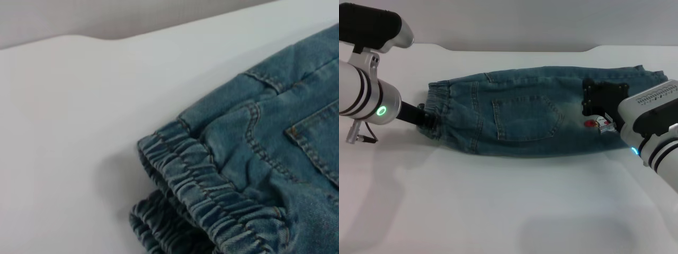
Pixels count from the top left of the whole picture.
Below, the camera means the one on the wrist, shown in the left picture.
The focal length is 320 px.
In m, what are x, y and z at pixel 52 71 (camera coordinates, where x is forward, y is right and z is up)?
(0.327, -0.114, 0.058)

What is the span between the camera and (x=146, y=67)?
1.096ft

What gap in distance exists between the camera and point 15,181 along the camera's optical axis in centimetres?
26.9

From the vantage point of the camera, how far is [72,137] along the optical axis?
0.290m

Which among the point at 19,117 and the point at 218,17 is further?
the point at 218,17

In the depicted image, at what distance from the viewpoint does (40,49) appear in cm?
34.0

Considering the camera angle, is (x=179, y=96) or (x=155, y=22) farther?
(x=155, y=22)

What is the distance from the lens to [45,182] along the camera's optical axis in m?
0.269

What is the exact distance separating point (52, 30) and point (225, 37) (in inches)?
7.36

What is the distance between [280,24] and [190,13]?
0.105 m

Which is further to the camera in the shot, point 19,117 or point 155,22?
point 155,22

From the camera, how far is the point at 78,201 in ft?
0.859

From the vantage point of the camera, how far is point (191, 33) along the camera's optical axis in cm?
36.2

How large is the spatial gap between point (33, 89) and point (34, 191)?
105 millimetres

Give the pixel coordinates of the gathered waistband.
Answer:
(212, 190)

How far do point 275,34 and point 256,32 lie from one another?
0.021 metres

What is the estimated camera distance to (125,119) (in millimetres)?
301

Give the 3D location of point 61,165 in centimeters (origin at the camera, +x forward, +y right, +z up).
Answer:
(27.7, -8.9, -3.1)
